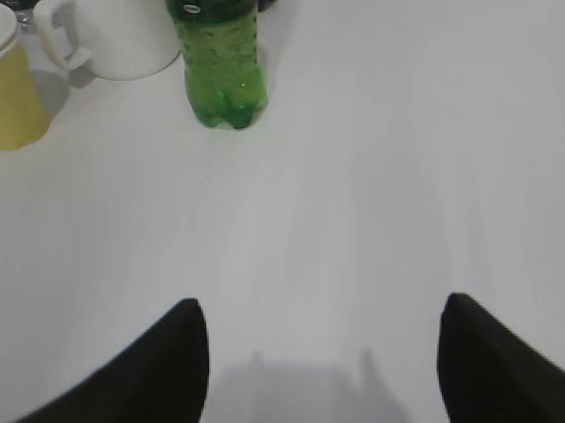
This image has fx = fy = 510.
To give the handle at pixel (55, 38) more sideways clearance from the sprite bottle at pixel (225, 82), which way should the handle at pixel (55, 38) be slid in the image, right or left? left
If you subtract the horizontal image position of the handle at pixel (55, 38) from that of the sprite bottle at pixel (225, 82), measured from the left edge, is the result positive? yes
